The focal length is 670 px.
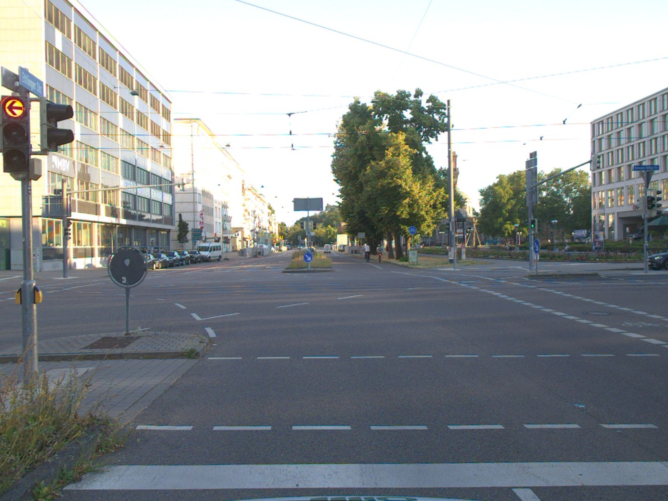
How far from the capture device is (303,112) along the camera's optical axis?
69.2ft

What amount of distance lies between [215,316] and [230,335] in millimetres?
3326

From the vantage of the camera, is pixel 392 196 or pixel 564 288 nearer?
pixel 564 288

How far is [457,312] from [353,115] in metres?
54.2

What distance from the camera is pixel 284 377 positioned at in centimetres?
837

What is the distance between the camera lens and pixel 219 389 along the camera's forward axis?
756 cm

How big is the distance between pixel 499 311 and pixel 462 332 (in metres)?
3.72

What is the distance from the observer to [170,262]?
69231mm

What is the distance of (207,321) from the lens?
14.5 meters

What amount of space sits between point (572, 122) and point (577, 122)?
0.16 metres

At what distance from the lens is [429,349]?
34.8 feet

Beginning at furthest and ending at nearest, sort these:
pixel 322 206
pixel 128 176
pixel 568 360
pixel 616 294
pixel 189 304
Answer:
pixel 128 176 > pixel 322 206 > pixel 616 294 > pixel 189 304 > pixel 568 360

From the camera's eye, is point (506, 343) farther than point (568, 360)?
Yes

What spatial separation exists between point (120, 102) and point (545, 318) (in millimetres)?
66825

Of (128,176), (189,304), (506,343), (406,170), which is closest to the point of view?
(506,343)

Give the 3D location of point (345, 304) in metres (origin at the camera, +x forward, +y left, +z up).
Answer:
(17.84, -0.30, -1.37)

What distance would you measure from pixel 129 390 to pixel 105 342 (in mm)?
3785

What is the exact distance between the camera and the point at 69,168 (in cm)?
5761

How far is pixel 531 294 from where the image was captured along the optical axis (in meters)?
20.0

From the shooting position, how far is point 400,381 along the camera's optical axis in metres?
8.06

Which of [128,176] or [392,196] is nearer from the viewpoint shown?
[392,196]

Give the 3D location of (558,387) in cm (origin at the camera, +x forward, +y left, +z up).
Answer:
(774, -256, -149)

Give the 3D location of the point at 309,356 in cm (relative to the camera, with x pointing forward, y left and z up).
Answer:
(990, 35, -148)
